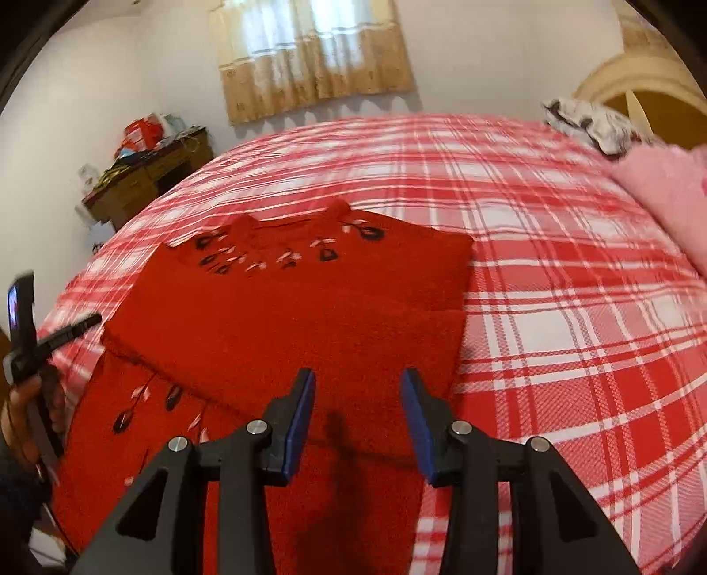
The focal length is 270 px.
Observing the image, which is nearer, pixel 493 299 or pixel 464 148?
pixel 493 299

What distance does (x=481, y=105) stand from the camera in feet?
4.72

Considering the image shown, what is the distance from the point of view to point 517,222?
0.27 meters

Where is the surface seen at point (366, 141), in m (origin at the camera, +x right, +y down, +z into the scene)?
(0.028, -0.433, 0.629)

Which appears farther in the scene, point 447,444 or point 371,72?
point 371,72

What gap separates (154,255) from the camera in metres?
0.31

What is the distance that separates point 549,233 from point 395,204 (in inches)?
7.71

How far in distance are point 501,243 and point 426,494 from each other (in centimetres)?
23.7

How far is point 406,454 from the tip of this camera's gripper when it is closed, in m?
0.05

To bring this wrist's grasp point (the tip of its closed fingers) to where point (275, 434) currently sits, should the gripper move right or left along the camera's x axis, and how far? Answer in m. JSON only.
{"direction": "left", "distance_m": 0.026}

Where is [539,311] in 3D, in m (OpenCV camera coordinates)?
(0.145, 0.006, 0.179)

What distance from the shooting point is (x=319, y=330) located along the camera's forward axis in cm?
18.0

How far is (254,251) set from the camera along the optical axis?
1.002ft

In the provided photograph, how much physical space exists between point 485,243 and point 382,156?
34.9cm

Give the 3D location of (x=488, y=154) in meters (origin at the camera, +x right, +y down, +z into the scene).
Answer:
(0.275, -0.314, 0.454)

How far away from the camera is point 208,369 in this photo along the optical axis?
176 mm

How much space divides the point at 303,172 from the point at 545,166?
50.1 cm

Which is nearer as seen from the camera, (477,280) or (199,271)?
(477,280)

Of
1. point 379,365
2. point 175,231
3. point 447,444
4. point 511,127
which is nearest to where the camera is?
point 447,444

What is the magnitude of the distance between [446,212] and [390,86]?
185.7 cm

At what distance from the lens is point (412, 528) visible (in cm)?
9.6

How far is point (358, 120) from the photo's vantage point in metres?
0.99

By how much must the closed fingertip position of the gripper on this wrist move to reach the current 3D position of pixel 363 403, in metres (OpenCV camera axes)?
(0.002, 0.017, 0.010)

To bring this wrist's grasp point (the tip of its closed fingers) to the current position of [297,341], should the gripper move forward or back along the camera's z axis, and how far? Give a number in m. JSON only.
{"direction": "forward", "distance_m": 0.049}

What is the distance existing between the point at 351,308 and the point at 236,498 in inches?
5.84

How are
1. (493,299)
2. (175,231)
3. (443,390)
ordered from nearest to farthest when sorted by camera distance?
(443,390) < (493,299) < (175,231)

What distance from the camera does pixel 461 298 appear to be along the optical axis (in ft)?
0.62
